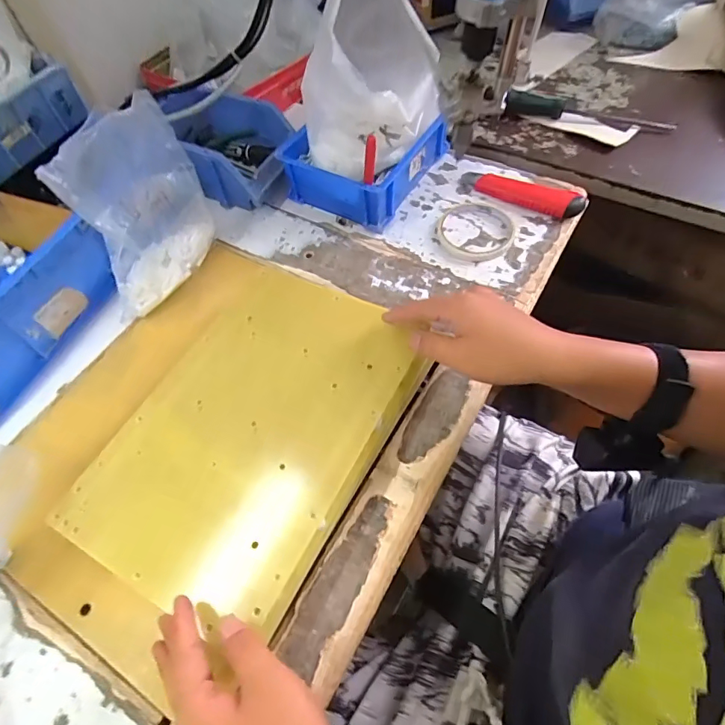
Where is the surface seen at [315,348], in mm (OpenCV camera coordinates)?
(-43, -13, 421)

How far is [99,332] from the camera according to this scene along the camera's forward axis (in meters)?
0.49

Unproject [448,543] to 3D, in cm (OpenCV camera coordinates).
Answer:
(9.3, 19.5, 49.6)

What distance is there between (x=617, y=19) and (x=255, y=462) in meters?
0.85

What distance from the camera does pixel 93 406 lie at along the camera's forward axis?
0.45 meters

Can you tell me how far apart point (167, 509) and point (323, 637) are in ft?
0.49

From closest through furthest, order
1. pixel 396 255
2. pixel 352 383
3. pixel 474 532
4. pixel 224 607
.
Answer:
1. pixel 224 607
2. pixel 352 383
3. pixel 474 532
4. pixel 396 255

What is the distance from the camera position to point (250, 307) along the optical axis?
457mm

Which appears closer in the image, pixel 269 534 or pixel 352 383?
pixel 269 534

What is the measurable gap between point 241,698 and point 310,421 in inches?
7.52

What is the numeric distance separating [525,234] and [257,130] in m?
0.36

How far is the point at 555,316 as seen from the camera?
1054 mm

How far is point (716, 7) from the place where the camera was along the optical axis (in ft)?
2.20

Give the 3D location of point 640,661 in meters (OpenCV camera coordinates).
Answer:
(0.162, 0.174, 0.267)

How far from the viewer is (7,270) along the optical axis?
528 mm

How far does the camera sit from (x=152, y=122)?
41.8 centimetres

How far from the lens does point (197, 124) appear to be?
619mm

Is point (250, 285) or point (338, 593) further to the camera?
point (250, 285)

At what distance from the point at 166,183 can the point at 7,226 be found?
27.1cm

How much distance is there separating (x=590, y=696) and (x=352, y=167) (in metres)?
0.51

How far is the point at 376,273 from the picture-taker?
20.21 inches

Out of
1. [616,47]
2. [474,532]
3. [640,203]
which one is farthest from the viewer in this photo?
[616,47]

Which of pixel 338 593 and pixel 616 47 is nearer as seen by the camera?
pixel 338 593
